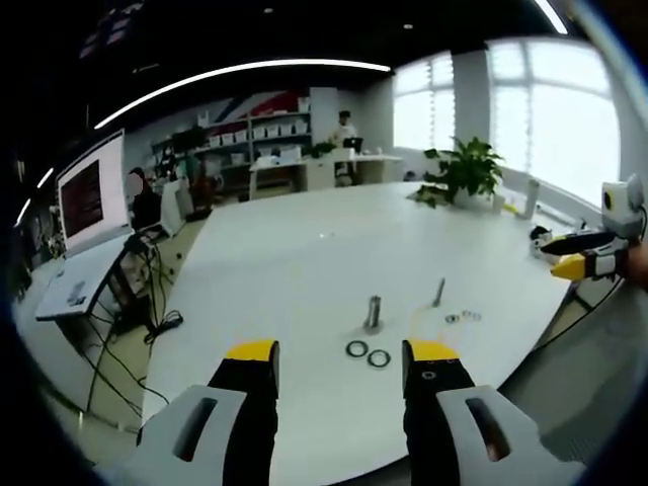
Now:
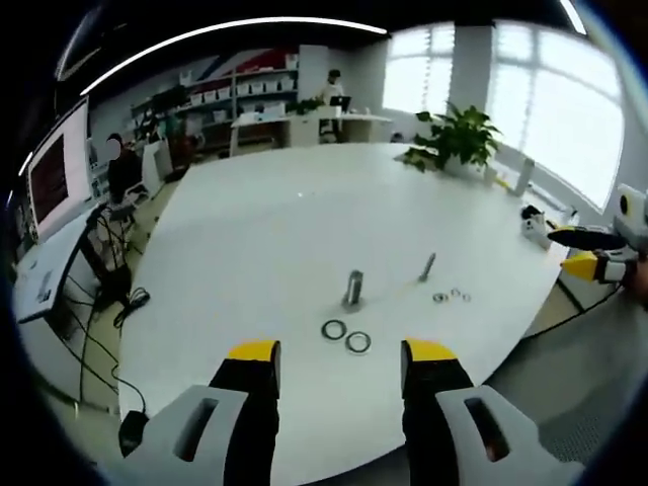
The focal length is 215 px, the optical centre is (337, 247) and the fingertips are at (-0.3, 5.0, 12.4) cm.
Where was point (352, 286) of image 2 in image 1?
[373, 309]
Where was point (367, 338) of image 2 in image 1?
[387, 355]
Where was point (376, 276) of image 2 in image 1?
[392, 304]
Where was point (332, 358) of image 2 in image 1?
[354, 374]
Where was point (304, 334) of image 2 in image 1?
[328, 353]
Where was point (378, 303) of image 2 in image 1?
[395, 325]
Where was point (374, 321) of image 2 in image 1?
[392, 340]
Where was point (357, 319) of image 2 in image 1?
[378, 339]
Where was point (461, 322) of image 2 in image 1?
[472, 339]
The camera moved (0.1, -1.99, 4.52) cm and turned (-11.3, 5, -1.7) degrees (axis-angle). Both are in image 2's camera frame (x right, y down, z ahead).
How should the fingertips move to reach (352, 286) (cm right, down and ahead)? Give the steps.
Same point in image 1: (373, 309)
Lens distortion: too large to triangulate
Depth by eye: about 28.2 cm
Right of the camera = (x - centre x) * depth / focal length = (352 - 337) * 28.2 / 215 = 2.0 cm
Down from the camera = (y - centre y) * depth / focal length = (286 - 247) * 28.2 / 215 = 5.1 cm
From the fingertips = (right, down, depth) - fingertips = (2.0, 5.1, 28.2) - (-0.3, 5.0, 12.4) = (2.3, 0.1, 15.8) cm
Is that point where the fingertips would close? no
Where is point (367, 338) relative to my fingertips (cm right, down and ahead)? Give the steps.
Same point in image 1: (387, 355)
Lens distortion: too large to triangulate
Depth by eye: about 27.2 cm
Right of the camera: about 4.1 cm
Down from the camera: about 12.3 cm
From the fingertips = (right, down, depth) - fingertips = (4.1, 12.3, 27.2) - (-0.3, 5.0, 12.4) = (4.4, 7.3, 14.8) cm
Is that point where the fingertips would close? no
